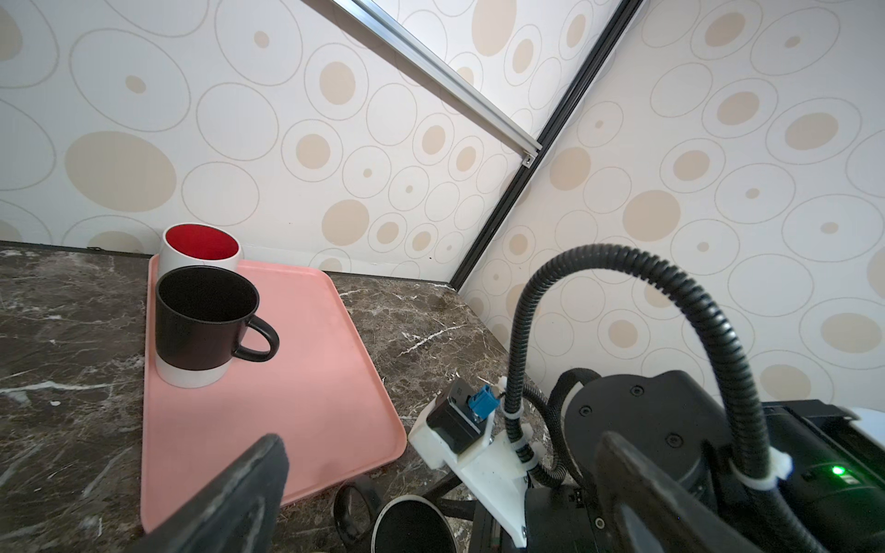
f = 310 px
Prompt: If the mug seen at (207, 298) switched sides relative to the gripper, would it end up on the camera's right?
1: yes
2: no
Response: 1

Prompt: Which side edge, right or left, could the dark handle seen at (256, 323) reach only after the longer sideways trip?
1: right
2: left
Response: 1

